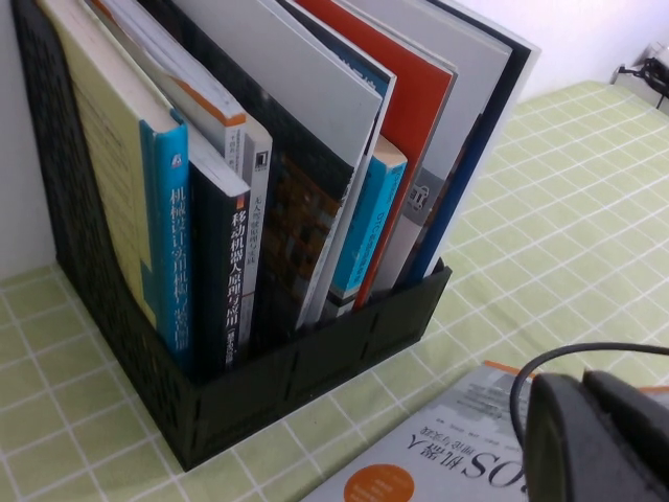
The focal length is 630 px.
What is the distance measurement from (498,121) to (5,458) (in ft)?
1.407

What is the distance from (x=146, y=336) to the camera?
0.464m

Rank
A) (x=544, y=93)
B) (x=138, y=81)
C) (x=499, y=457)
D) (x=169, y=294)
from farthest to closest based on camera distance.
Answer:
(x=544, y=93), (x=499, y=457), (x=169, y=294), (x=138, y=81)

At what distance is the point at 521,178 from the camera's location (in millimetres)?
857

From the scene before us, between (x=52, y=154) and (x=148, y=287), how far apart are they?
5.79 inches

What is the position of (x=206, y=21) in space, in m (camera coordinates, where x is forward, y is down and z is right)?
(0.431, -0.159, -0.088)

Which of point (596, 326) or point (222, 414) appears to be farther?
point (596, 326)

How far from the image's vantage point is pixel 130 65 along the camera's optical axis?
350 millimetres

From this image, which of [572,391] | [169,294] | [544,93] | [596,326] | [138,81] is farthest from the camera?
[544,93]

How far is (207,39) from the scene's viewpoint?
43.5cm

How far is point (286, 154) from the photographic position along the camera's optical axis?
16.28 inches

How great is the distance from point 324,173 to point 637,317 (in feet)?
1.527

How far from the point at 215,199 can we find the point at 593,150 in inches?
29.74

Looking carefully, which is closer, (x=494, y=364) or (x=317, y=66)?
(x=317, y=66)

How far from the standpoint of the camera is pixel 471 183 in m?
0.484

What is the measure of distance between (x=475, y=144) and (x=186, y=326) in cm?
24.0

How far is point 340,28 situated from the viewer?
42.2cm

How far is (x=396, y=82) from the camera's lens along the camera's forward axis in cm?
40.1

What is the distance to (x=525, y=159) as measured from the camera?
892 mm

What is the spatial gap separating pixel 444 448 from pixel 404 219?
18.8 centimetres

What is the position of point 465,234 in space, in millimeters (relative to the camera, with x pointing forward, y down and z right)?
(749, -27, 151)

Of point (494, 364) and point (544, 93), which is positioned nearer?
point (494, 364)

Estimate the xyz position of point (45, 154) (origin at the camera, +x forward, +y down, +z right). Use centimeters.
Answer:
(50.4, -8.1, -22.9)
